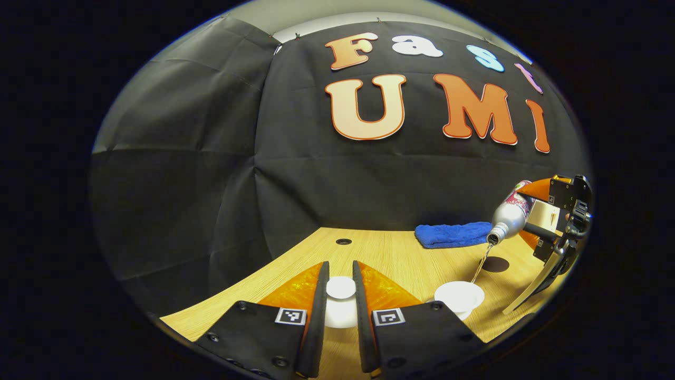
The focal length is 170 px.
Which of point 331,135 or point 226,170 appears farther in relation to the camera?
point 331,135

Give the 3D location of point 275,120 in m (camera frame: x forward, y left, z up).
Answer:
(0.621, 0.266, 0.352)

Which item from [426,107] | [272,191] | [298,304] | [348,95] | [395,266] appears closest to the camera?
[298,304]

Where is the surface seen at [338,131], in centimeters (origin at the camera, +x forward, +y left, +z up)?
(61.0, -0.2, 27.0)

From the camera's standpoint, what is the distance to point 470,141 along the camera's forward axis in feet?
1.46

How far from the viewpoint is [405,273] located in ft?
1.11

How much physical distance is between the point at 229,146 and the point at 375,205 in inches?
23.78

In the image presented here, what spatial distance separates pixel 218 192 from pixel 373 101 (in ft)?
2.18

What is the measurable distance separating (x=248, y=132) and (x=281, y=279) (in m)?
0.60

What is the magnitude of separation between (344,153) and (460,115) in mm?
485

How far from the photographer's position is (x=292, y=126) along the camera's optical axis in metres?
0.63

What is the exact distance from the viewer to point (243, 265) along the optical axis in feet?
1.75

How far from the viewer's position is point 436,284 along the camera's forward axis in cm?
26.7

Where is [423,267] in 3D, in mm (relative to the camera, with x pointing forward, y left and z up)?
(351, -217, -215)

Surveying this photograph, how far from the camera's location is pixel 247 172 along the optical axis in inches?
23.18

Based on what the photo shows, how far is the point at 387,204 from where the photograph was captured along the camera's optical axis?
2.056 ft

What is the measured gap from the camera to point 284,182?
2.188ft

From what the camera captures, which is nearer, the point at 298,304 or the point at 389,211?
the point at 298,304

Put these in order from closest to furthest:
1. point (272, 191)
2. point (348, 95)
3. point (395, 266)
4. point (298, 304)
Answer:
1. point (298, 304)
2. point (395, 266)
3. point (348, 95)
4. point (272, 191)

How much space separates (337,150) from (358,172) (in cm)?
12.6

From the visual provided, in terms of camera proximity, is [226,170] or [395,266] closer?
[395,266]

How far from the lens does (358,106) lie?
1.860ft

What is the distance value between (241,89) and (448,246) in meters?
1.01
